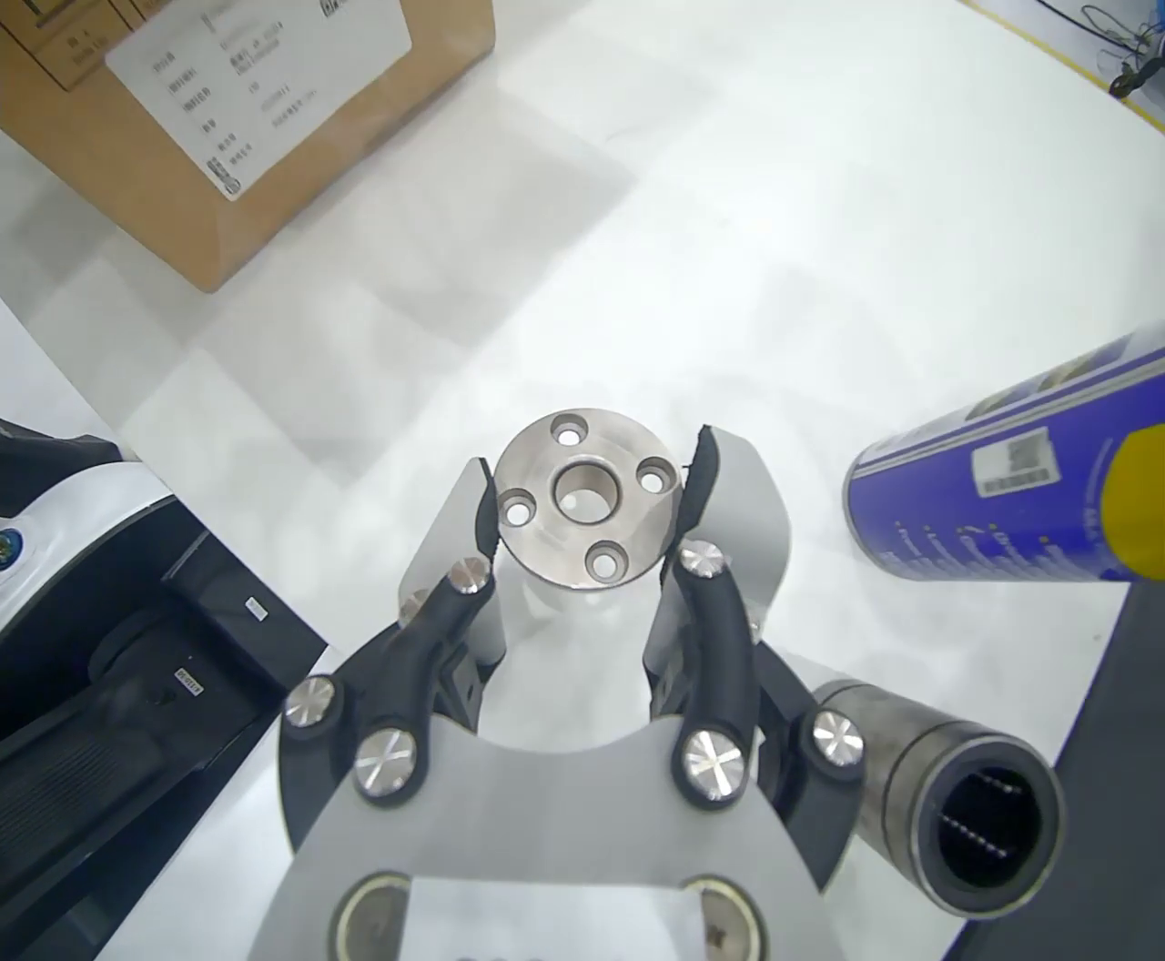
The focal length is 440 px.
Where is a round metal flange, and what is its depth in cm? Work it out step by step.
Location: (588, 489)
Opposite edges: (580, 408), (600, 589)
Apparent span = √((600 − 580)² + (589 − 408)²) = 182 px
Real span ≈ 5.1 cm
Distance from the camera = focal length × real span ÷ apparent span = 440 × 5.1 ÷ 182 = 12.3 cm
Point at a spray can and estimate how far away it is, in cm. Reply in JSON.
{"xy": [1021, 455], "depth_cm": 10.7}
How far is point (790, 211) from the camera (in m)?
0.226
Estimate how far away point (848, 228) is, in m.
0.222
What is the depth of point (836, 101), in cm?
24.3
